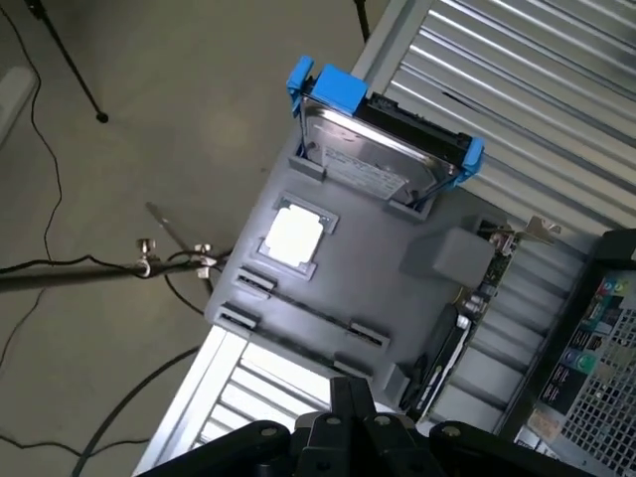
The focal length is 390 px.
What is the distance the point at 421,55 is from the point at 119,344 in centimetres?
121.5

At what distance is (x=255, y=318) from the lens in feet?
1.14

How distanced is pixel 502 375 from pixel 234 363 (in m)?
0.25

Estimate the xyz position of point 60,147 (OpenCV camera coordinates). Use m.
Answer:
(-0.833, -0.310, 1.254)

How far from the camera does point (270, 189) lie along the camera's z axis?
36.2 centimetres

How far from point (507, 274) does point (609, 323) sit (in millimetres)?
87

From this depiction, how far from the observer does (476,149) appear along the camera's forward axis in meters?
0.20

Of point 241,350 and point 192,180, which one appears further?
point 192,180

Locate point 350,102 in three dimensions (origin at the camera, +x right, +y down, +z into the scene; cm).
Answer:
(1.8, -7.5, 21.0)

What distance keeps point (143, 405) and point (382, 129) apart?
4.185 feet

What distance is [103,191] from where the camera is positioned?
124.2 cm

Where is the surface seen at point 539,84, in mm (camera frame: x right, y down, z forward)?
(215, -153, 374)

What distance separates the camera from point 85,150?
4.104ft

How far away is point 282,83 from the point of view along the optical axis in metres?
1.25

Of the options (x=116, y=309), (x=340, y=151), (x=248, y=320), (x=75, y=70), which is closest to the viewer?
(x=340, y=151)

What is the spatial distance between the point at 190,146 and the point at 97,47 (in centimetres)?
45.9

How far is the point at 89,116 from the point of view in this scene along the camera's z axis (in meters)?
1.26

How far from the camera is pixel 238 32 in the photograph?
1.26 metres

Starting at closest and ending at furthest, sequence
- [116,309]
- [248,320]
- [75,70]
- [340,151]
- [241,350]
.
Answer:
[340,151] < [248,320] < [241,350] < [75,70] < [116,309]

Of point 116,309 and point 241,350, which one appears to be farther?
point 116,309

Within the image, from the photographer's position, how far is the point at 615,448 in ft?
0.83

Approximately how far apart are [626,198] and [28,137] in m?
1.55

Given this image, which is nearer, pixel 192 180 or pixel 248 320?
pixel 248 320
